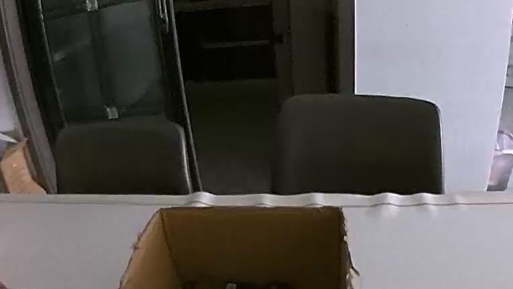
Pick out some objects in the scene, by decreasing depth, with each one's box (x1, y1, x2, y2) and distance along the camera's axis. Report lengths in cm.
- black chair: [272, 95, 443, 194], 92.4 cm
- black chair: [55, 117, 192, 194], 83.8 cm

